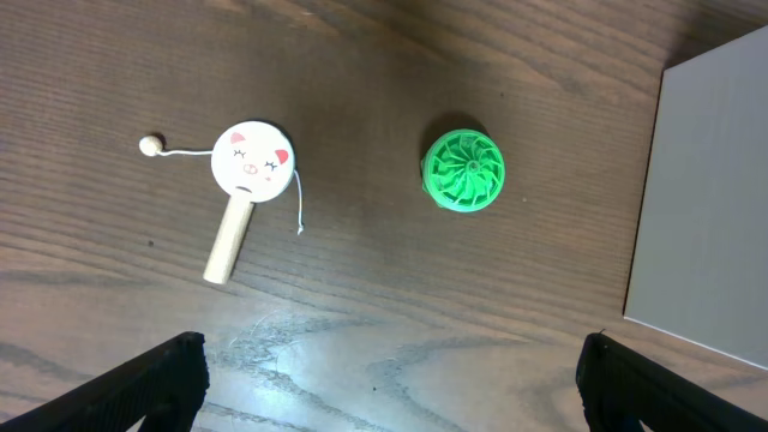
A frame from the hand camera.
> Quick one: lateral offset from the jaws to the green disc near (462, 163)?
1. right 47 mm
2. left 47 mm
1
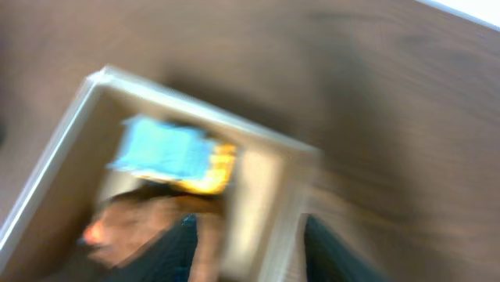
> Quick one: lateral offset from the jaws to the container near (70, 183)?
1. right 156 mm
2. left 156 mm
2
